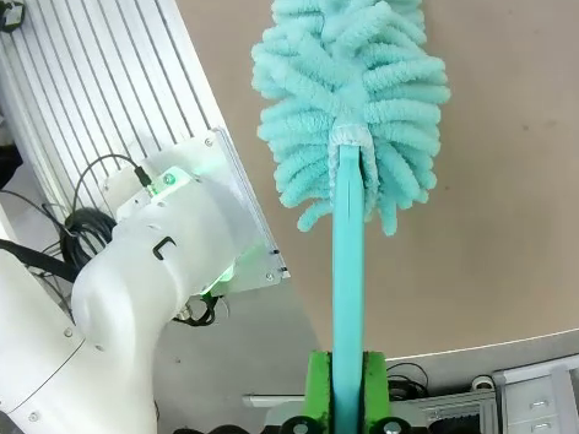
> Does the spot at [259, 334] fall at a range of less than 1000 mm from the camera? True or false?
False.
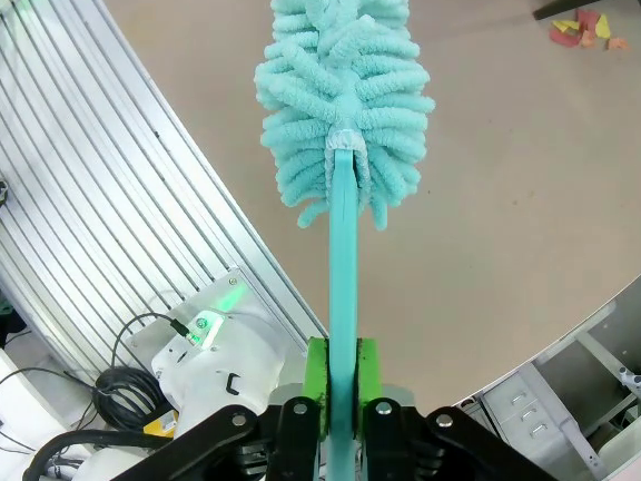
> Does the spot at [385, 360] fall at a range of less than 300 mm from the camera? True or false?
False.
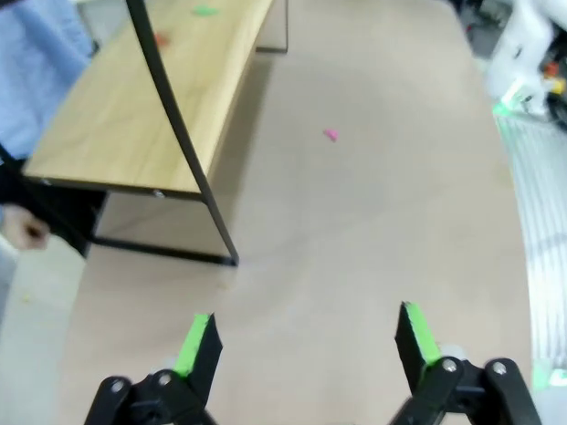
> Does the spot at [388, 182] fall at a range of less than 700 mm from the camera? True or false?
True.
